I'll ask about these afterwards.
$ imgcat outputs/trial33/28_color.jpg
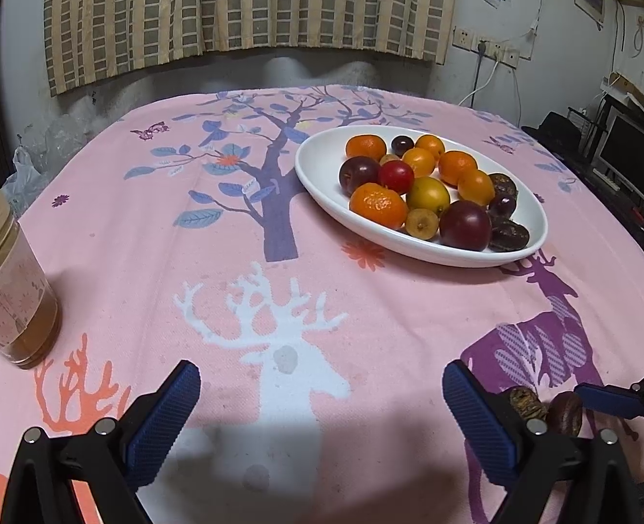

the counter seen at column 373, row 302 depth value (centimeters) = 18.7
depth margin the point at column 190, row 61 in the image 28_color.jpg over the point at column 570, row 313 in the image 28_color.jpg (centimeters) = 60.1
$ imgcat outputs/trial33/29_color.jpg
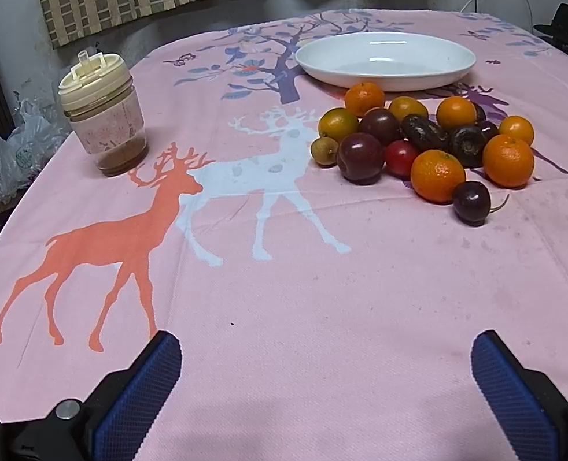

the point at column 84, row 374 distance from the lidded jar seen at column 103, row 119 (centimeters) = 24.4
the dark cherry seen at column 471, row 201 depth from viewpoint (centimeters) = 21.5
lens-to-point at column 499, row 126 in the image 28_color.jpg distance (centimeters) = 55.8
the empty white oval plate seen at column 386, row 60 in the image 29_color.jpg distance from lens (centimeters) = 49.2
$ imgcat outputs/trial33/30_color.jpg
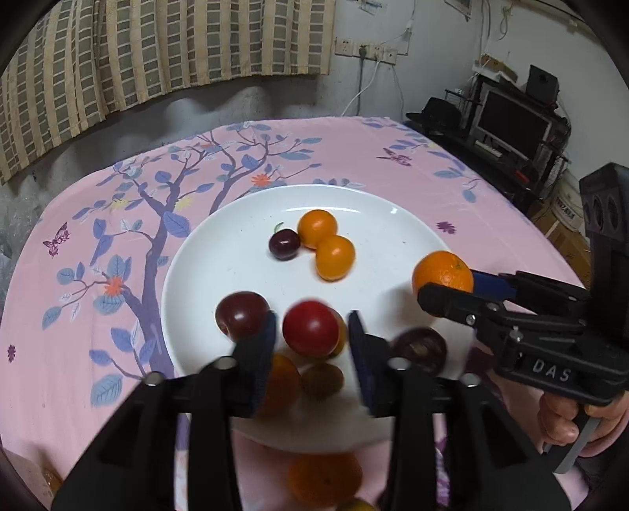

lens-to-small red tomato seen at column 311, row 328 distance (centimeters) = 11.8
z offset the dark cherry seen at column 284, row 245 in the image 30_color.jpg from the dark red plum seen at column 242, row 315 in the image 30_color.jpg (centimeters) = 6.5
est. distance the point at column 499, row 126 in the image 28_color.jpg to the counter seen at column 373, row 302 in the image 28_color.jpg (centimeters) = 63.3
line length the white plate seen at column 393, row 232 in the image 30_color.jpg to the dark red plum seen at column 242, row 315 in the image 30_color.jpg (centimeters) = 18.3
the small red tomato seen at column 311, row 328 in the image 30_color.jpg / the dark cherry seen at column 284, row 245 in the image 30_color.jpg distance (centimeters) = 11.1
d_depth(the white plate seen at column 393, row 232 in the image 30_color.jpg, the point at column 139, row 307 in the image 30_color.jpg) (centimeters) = 7.5
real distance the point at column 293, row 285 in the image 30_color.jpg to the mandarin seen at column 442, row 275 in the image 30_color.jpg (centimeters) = 12.5
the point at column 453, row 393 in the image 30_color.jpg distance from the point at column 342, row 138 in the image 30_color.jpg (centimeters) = 48.1
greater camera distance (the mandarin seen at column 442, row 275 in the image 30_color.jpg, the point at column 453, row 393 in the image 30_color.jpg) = mandarin seen at column 442, row 275 in the image 30_color.jpg
